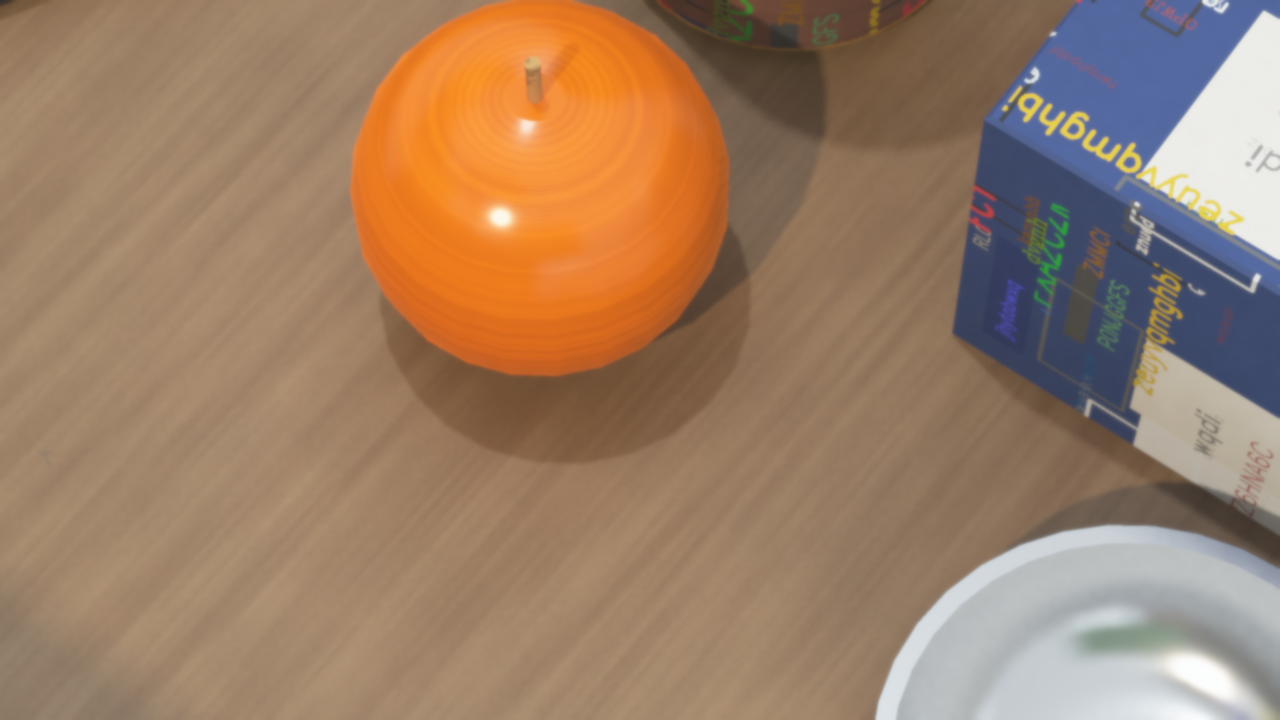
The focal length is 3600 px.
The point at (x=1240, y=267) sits 53.6 cm from the camera.
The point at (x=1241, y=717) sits 57.4 cm from the camera.
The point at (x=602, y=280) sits 56.9 cm from the camera.
